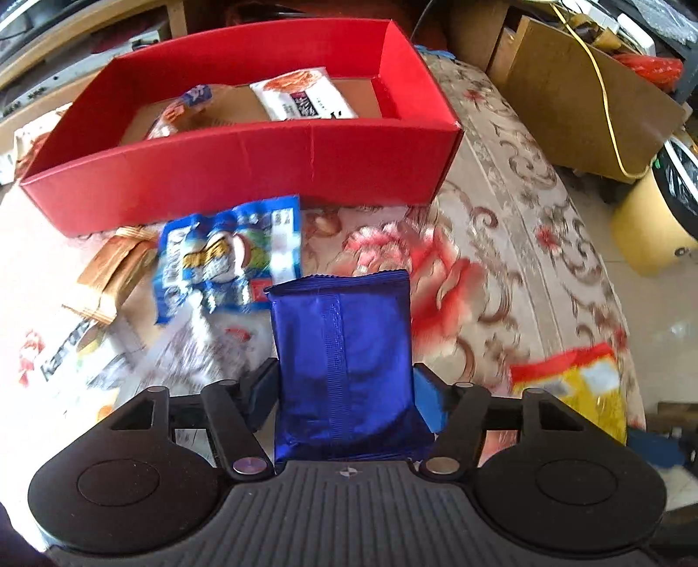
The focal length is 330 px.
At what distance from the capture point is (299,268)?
0.175 metres

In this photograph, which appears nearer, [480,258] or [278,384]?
[278,384]

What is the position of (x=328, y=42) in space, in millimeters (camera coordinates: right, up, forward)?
(-19, 236, 239)

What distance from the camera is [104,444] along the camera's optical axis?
55 millimetres

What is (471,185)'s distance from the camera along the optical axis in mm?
223

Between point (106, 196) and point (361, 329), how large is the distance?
0.177 meters

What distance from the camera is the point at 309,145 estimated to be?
0.153m

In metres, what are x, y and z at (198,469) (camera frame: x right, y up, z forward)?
(-0.031, -0.036, 0.055)

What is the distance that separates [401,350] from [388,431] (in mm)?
35

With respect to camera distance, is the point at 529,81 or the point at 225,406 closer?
the point at 225,406

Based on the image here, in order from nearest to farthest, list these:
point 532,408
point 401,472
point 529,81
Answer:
point 401,472 < point 532,408 < point 529,81

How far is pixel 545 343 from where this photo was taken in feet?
0.588

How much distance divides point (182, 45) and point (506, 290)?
0.347 meters

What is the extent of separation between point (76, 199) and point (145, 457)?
0.625 ft

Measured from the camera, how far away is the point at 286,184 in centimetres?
17.9

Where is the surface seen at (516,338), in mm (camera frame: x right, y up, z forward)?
(102, -27, 179)

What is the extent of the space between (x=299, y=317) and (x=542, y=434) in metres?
0.103

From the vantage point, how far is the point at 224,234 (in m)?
0.175

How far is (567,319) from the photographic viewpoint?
18.7 centimetres

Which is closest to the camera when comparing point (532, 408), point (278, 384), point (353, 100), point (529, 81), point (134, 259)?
point (532, 408)

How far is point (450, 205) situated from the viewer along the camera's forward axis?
213 millimetres

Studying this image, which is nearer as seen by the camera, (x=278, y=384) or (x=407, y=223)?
(x=278, y=384)

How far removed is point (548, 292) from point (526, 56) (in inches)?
12.53
